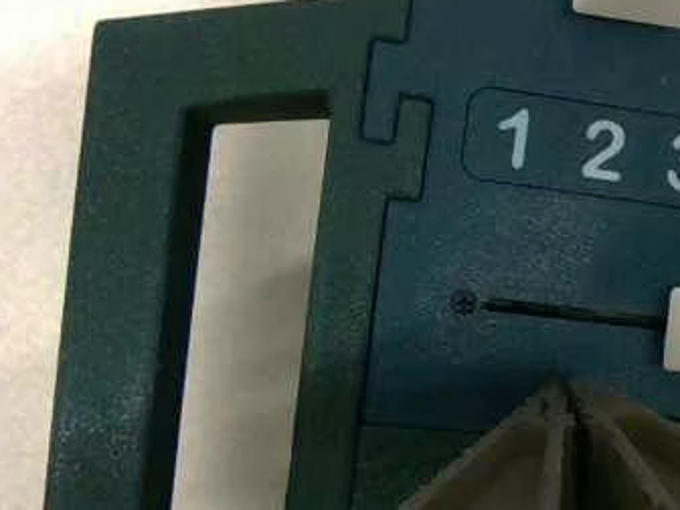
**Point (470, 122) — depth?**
7.1 inches

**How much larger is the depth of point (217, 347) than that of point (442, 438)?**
2.1 inches

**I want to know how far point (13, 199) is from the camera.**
8.8 inches

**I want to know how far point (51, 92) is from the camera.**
8.8 inches

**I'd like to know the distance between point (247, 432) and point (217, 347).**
0.9 inches

